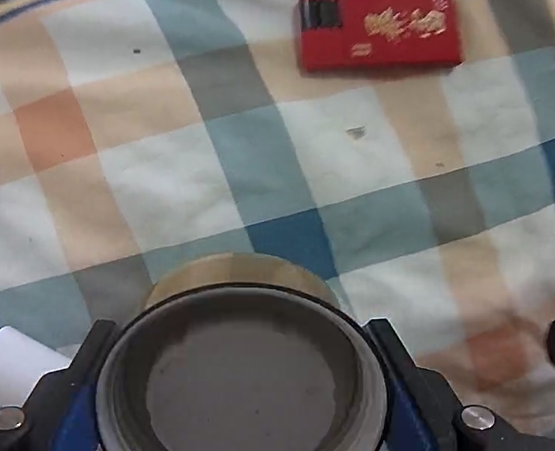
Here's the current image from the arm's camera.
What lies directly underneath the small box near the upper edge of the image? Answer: A checked cloth lies directly underneath the small box.
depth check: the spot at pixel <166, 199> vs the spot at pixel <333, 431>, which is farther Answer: It would be the spot at pixel <166, 199>.
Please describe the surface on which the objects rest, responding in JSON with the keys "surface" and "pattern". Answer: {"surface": "cloth", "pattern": "checked"}
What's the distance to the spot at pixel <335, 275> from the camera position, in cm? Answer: It's roughly 18.1 centimetres from the lens.
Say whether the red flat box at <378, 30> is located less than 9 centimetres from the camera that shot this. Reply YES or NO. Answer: NO.
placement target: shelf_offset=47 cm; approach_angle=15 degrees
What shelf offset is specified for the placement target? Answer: 47 cm
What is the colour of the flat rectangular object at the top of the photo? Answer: The flat rectangular object at the top is red.
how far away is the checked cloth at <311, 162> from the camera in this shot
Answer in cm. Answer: Close to 18.0 centimetres.
